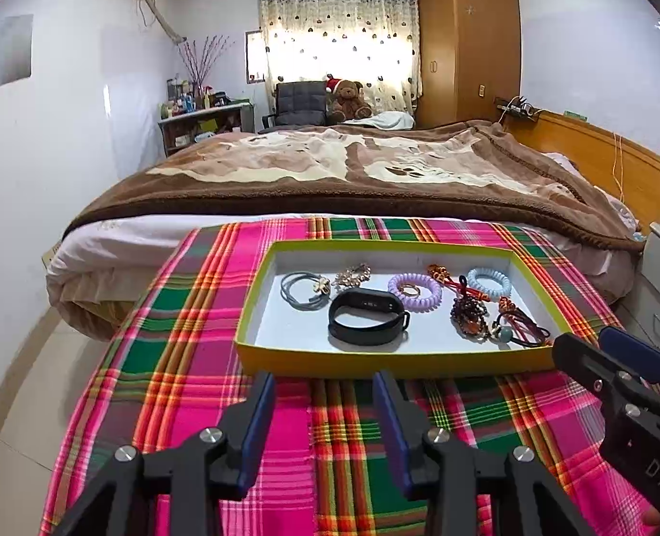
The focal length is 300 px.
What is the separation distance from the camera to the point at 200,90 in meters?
2.108

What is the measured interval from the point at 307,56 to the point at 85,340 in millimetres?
2606

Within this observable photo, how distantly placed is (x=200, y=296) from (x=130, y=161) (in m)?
1.973

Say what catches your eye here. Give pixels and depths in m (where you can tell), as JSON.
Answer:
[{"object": "beaded bracelet", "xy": [469, 316]}, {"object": "blue coil tie", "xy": [489, 281]}, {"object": "shallow yellow-rimmed tray", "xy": [394, 363], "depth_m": 0.186}, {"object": "brown blanket", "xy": [351, 175], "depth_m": 0.809}, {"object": "purple coil tie", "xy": [414, 286]}, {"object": "plaid cloth", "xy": [279, 477], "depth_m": 0.138}]

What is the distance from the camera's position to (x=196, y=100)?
211.6 cm

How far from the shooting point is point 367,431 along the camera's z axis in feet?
0.545

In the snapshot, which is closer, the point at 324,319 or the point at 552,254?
the point at 324,319

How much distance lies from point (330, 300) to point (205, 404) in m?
0.145

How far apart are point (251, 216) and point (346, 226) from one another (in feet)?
0.770

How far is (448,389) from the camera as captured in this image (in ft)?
0.622

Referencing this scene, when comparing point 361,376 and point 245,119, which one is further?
point 245,119

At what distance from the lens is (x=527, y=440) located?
0.147 meters

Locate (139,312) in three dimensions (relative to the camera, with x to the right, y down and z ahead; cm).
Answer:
(-19.2, 4.0, 25.2)

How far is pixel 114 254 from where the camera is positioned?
1.605 feet

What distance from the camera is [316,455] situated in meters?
0.151

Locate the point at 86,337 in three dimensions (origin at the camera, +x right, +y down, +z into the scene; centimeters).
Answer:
(-101.2, 25.2, 88.8)

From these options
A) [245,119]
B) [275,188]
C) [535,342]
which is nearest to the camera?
[535,342]

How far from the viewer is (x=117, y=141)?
141.8 centimetres
